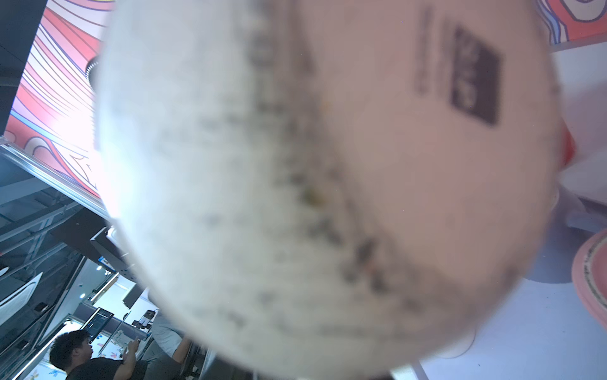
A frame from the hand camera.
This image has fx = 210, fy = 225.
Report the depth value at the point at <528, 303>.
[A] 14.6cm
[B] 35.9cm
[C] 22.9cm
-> [C] 22.9cm
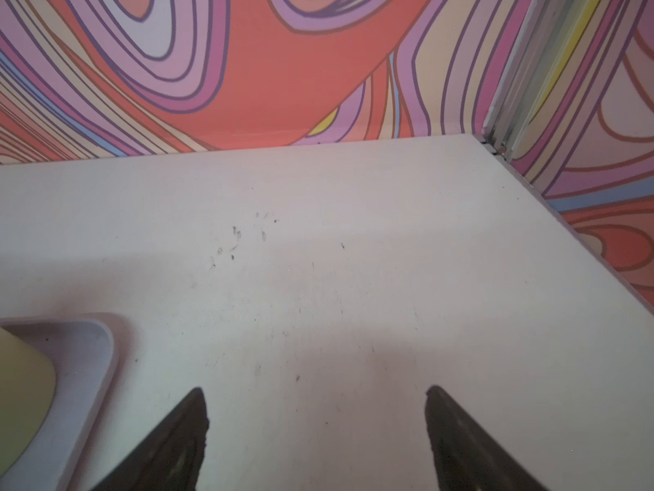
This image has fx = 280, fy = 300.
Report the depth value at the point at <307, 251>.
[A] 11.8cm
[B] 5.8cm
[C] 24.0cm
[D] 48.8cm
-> [C] 24.0cm
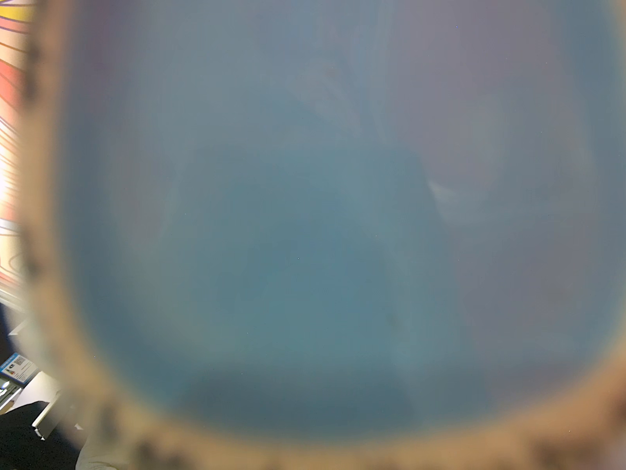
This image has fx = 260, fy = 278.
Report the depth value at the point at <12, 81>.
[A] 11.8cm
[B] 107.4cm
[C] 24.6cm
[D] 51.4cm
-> [A] 11.8cm
